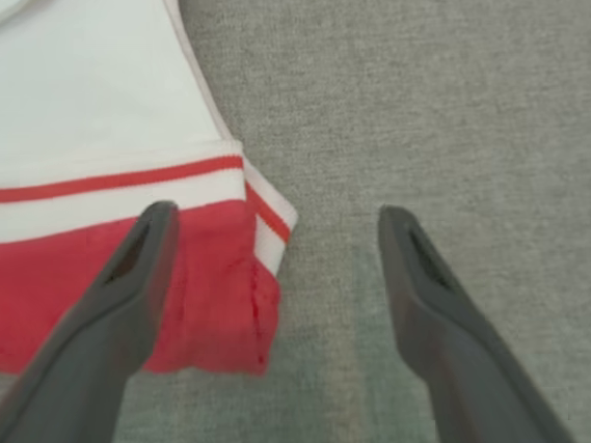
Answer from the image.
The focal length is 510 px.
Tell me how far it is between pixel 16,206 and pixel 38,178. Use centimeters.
~0.9 cm.
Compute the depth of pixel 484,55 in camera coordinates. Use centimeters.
~14.7 cm.
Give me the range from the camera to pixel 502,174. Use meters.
~0.137 m.
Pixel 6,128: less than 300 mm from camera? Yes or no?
Yes.
